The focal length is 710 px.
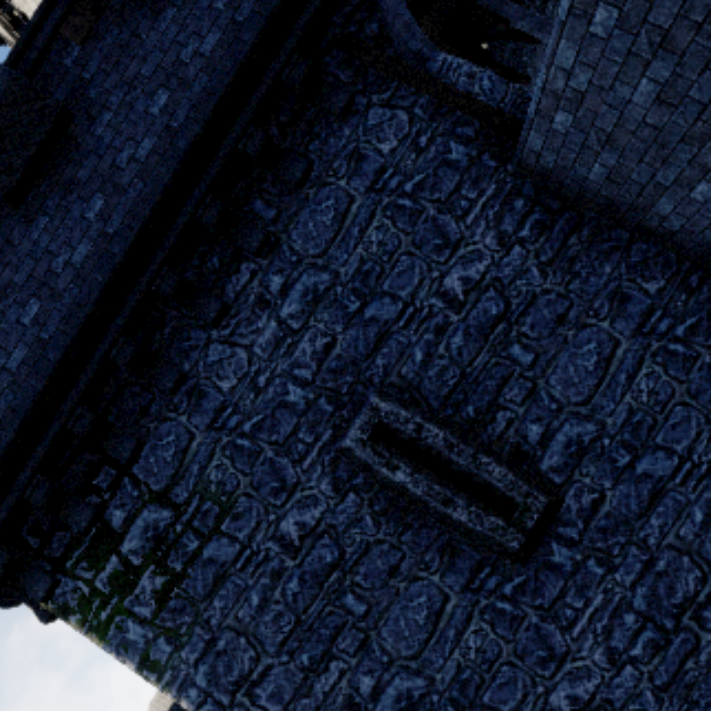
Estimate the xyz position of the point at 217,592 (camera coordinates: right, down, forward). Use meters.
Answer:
(-1.67, 2.88, 8.14)

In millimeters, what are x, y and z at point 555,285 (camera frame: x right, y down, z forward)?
(2301, -754, 8564)

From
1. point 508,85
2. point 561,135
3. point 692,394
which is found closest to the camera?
point 561,135

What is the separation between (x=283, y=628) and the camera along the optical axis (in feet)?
26.3

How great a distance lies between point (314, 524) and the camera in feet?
27.0

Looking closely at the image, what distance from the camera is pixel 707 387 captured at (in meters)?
8.21

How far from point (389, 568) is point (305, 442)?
5.85 ft

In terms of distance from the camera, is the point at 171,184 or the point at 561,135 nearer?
the point at 561,135

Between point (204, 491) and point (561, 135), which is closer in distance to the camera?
point (561, 135)

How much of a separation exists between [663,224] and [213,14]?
5840 millimetres

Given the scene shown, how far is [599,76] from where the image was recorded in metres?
6.55

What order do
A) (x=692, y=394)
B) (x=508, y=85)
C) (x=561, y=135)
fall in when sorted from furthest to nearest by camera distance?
(x=508, y=85) → (x=692, y=394) → (x=561, y=135)

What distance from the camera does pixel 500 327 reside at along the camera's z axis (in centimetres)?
851

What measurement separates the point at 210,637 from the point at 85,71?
714 centimetres

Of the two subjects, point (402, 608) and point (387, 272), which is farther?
point (387, 272)

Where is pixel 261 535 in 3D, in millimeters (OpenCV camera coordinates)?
(-1139, 2188, 8235)

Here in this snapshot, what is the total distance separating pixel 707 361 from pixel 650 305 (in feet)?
2.88

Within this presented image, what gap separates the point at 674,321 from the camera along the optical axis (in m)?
8.37

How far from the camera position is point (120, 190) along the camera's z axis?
871cm

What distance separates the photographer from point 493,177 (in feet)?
29.1

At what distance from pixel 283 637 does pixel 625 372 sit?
5.00 meters

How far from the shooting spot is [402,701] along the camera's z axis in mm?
7752

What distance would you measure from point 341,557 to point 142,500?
256 cm
